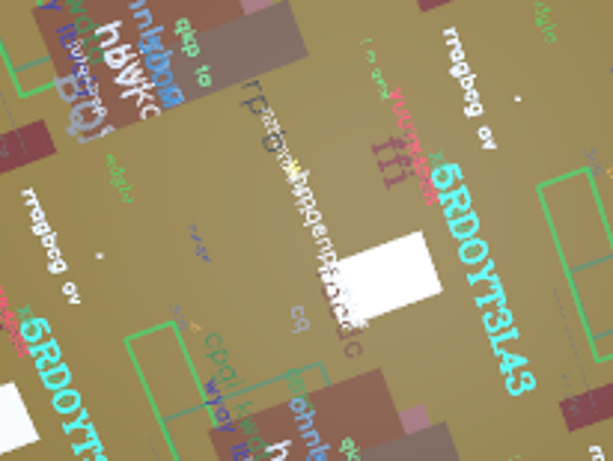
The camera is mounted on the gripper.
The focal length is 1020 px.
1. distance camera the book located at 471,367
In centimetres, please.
about 11.6 cm
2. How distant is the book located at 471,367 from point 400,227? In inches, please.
about 0.7 in
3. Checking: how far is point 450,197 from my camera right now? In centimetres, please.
about 11.5 cm
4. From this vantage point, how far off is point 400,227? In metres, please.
about 0.116 m
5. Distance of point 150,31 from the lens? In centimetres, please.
about 11.8 cm
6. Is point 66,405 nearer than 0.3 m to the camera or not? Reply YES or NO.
YES
